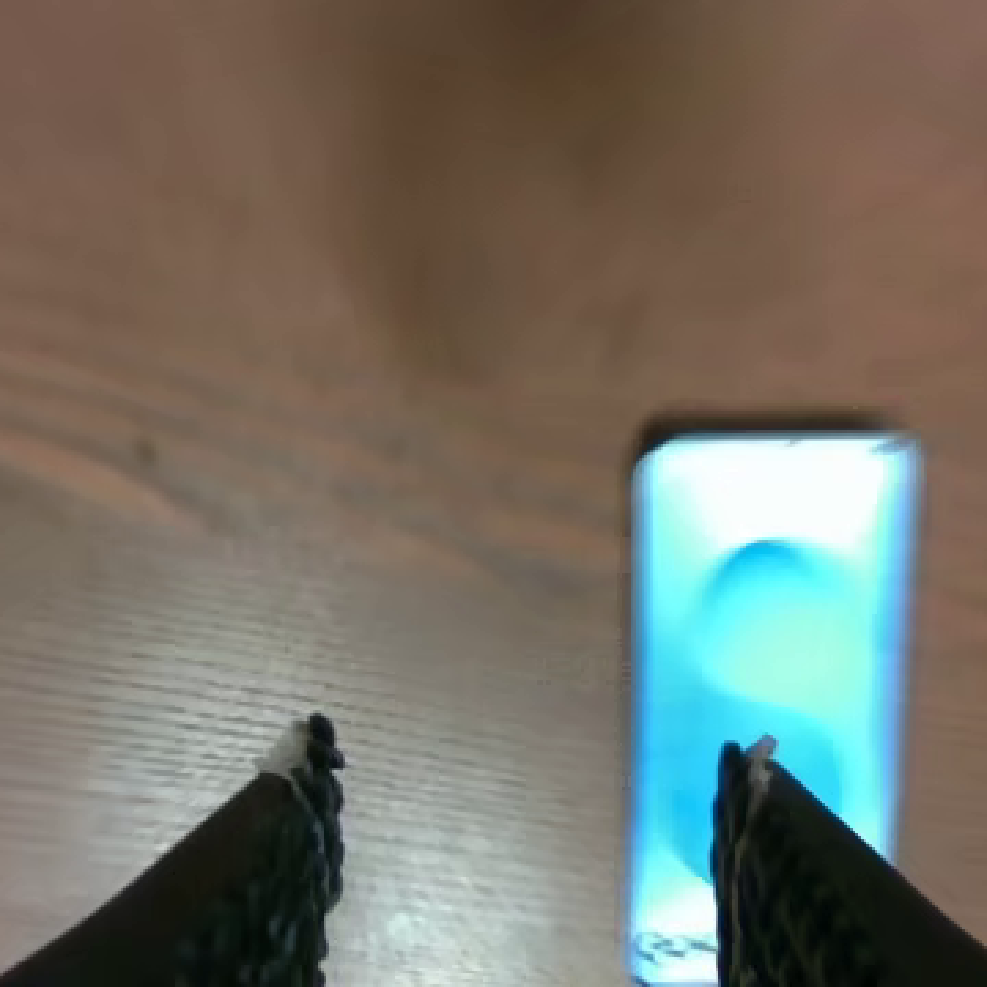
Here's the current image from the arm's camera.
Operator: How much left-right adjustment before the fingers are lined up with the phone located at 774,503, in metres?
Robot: 0.065 m to the right or so.
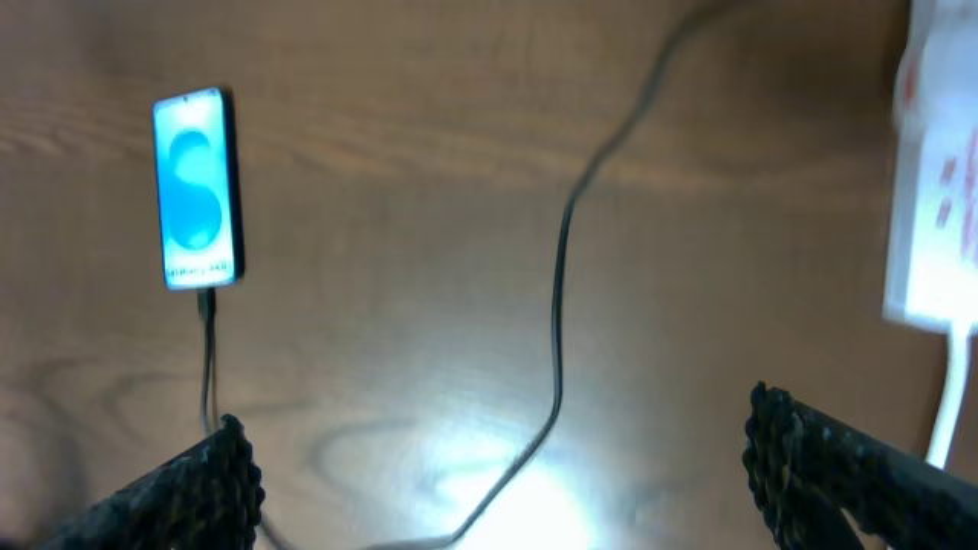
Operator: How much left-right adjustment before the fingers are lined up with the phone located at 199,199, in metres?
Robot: 0.235 m to the left or so.
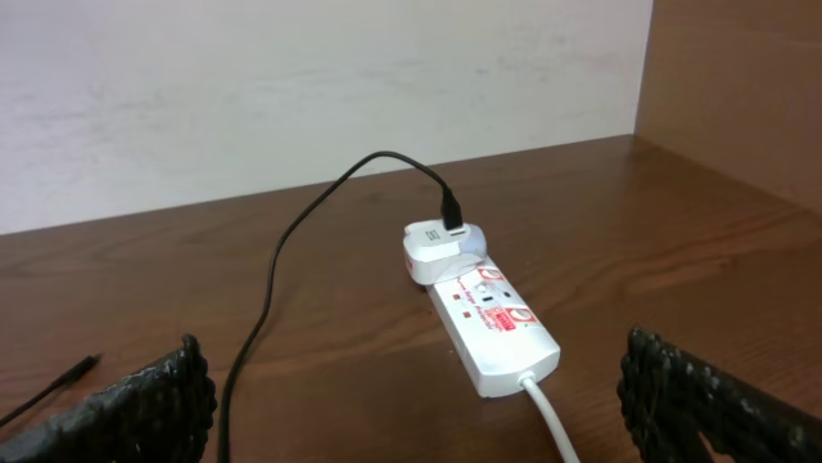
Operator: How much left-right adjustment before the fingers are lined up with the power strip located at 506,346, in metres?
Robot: 0.067 m to the right or so.
